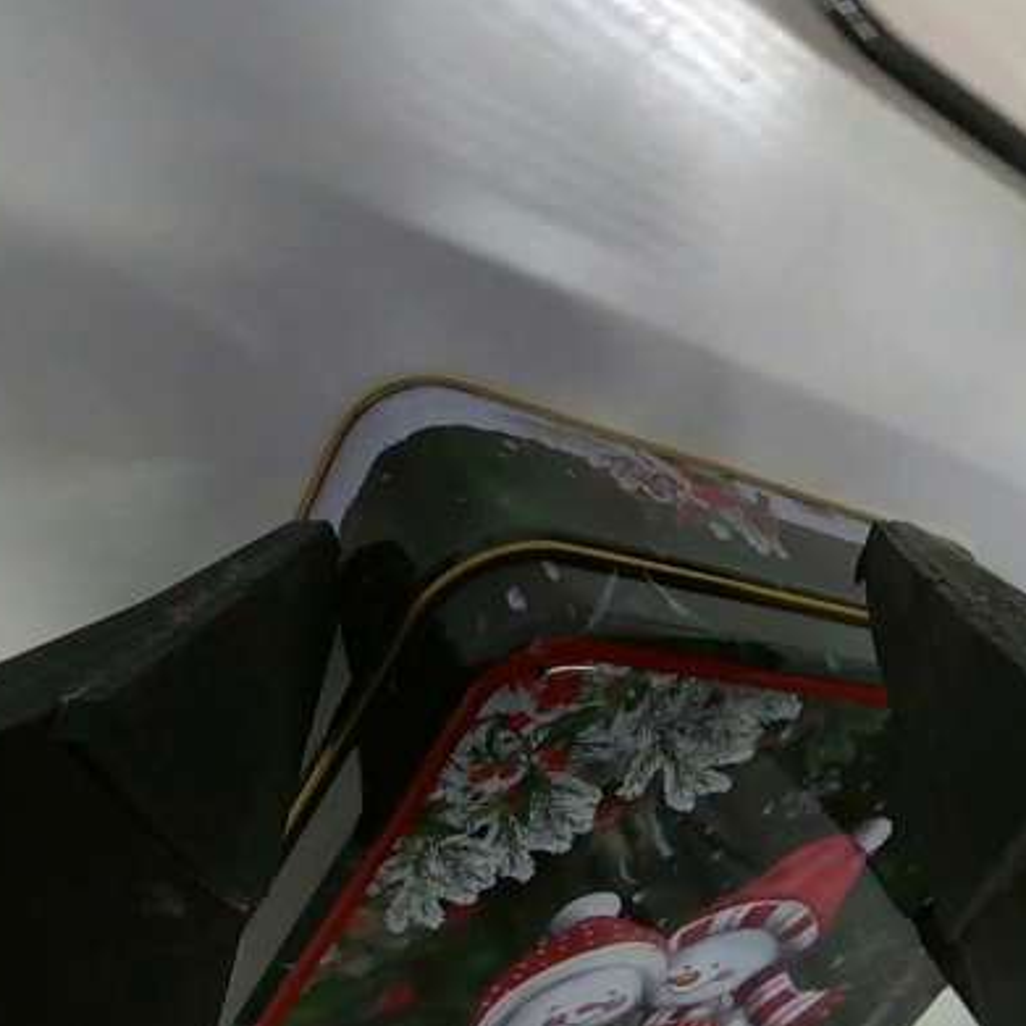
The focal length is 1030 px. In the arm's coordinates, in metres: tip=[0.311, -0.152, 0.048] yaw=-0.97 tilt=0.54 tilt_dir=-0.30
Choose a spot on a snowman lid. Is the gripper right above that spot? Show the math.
Snowman lid: at (591, 938)
Going straight down, the gripper lands at: (602, 541)
Offset right in the image: about -0.015 m
Offset up in the image: about -0.054 m
Image right, in the arm's axes = (cos(yaw), sin(yaw)) = (cos(-0.97), sin(-0.97)) = (0.565, -0.825)
Image up, in the arm's axes = (-sin(yaw), cos(yaw)) = (0.825, 0.565)
Move = offset right * image right + offset up * image up = -0.015 * (0.565, -0.825) + (-0.054) * (0.825, 0.565) = (-0.053, -0.018) m
Goal = tip + move = (0.311, -0.152) + (-0.053, -0.018) = (0.258, -0.170) m
Distance to move = sqrt((-0.053)^2 + (-0.018)^2) = 0.056 m
Lined up (within 0.02 m)? 0.056 >= 0.02, so no
